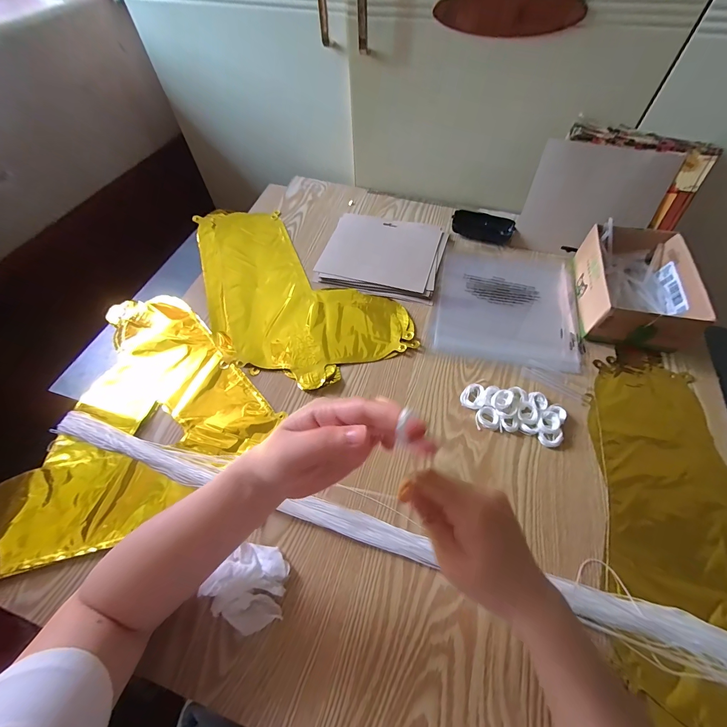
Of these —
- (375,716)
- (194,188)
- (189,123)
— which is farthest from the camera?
(194,188)

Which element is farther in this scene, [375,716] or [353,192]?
[353,192]

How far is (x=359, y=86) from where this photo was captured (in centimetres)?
57.4

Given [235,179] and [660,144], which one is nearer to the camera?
[660,144]

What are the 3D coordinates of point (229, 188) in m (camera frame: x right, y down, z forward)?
(-0.425, -0.553, 1.042)

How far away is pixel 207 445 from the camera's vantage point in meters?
0.42

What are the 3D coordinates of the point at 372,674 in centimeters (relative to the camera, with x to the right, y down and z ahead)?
(0.8, 28.2, 29.9)

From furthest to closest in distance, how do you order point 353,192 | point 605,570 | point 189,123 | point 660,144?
point 189,123
point 353,192
point 660,144
point 605,570

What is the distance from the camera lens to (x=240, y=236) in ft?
2.08

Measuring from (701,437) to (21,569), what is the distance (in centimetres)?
78.7

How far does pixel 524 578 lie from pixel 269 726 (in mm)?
259

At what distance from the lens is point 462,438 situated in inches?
16.32

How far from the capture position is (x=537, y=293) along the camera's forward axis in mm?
544

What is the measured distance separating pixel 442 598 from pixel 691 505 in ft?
0.96

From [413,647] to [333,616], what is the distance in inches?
3.15

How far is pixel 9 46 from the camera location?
0.61 meters

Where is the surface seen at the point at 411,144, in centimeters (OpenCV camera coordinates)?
(9.4, -42.4, 63.9)

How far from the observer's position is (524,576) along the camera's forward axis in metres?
0.23

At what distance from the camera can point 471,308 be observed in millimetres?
529

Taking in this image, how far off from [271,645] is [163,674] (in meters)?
0.09

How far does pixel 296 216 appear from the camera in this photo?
674 mm

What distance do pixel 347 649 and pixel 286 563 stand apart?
9.5 cm

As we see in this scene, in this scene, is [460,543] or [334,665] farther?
[334,665]
